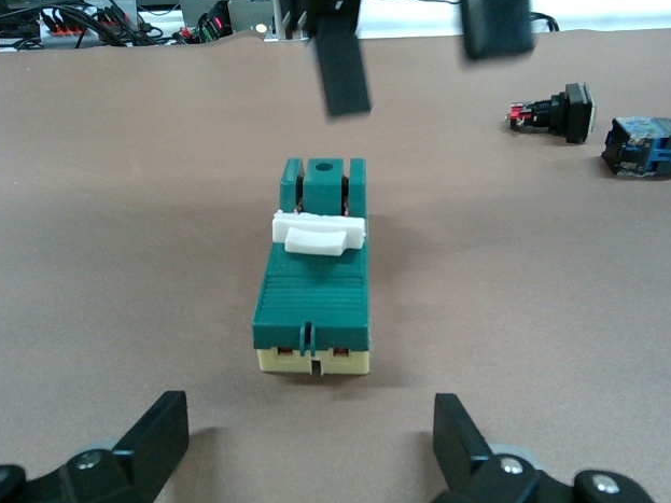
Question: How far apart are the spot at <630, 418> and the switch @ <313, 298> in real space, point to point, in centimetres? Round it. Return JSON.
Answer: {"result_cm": 12}

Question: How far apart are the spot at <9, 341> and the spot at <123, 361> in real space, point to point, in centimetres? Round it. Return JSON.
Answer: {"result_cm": 6}

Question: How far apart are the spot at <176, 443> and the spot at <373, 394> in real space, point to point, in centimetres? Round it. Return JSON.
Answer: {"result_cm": 7}

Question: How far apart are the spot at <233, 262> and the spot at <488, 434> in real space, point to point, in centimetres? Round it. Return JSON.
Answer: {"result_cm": 15}

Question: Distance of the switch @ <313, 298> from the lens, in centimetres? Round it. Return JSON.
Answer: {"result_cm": 16}

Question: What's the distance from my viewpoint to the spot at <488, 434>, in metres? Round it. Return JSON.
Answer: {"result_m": 0.15}

